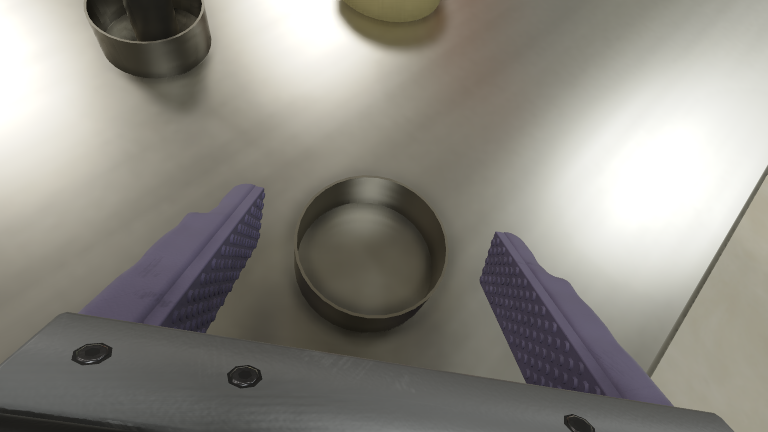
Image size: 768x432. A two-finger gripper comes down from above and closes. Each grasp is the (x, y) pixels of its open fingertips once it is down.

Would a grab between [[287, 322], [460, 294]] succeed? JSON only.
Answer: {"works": true}

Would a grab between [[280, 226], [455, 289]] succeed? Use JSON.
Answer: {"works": true}

